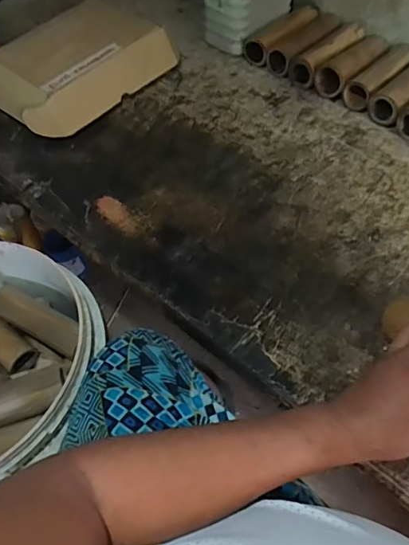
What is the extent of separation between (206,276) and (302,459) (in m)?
0.328

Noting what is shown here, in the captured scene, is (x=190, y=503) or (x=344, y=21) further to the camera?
(x=344, y=21)

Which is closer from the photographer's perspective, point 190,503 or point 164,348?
point 190,503

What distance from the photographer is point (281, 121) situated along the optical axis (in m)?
0.869

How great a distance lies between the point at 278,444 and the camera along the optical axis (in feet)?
1.285

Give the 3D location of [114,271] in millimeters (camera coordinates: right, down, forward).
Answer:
(-129, -1, 697)

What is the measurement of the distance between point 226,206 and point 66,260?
2.085 feet

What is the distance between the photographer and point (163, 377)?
573 millimetres

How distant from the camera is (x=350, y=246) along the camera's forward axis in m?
0.691

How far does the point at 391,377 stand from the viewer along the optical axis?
1.338ft

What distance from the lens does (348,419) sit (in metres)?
0.403

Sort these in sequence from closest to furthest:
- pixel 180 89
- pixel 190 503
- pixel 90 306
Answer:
pixel 190 503
pixel 90 306
pixel 180 89

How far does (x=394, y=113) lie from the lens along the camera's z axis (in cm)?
82.6

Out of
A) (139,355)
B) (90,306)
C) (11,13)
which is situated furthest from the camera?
(11,13)

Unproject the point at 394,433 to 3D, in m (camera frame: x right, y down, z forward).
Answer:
(0.156, 0.132, 0.395)

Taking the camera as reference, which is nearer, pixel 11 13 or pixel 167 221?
pixel 167 221

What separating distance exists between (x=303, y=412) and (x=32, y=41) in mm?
785

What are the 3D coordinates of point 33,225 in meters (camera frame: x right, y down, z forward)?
(-0.453, -0.123, 1.293)

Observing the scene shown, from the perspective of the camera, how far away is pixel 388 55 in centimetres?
91.5

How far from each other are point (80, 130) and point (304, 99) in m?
0.408

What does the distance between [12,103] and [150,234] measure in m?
0.354

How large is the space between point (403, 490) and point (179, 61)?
836 mm

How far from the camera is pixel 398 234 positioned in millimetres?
702
